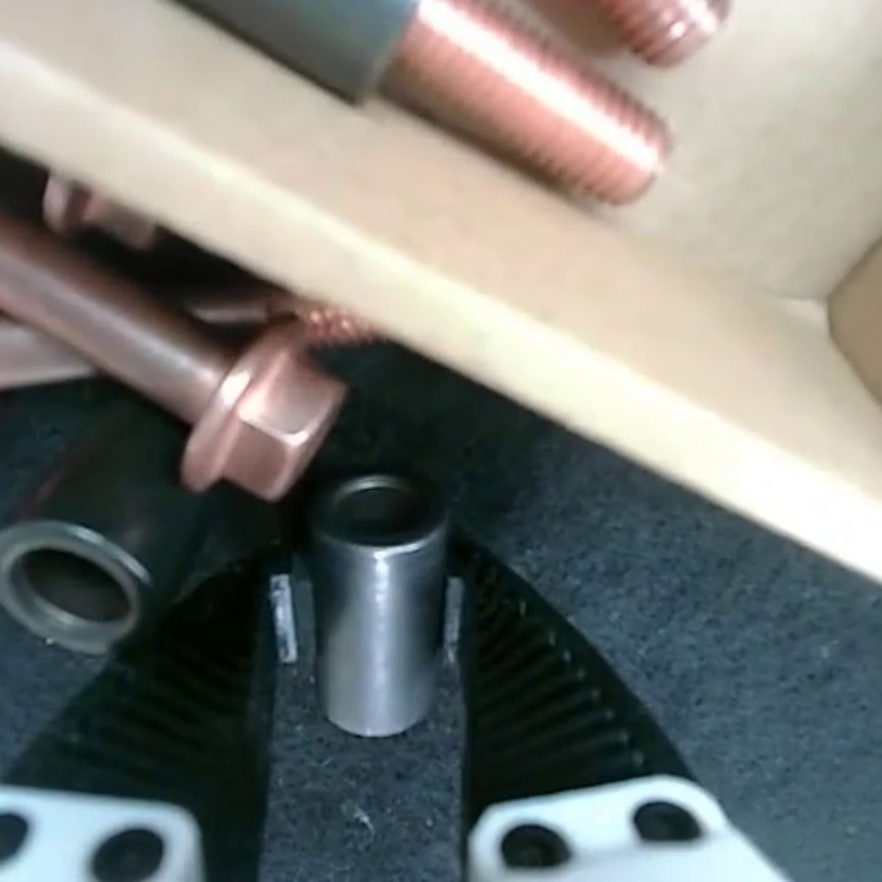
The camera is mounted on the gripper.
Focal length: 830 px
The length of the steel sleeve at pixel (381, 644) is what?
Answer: Around 40 mm.
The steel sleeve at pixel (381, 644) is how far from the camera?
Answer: Around 121 mm.
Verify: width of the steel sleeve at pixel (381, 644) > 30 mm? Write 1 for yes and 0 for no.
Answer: 0
